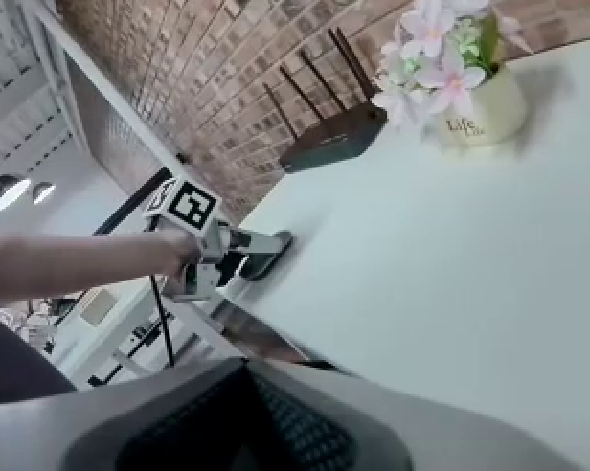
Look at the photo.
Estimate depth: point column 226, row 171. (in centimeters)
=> 166.5 centimeters
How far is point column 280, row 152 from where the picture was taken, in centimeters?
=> 117.3 centimeters
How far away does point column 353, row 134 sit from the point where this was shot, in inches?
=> 21.5 inches
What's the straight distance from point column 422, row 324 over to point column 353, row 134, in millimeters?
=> 406 millimeters
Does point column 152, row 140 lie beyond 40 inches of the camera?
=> Yes
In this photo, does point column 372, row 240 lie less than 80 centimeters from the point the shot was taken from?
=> Yes
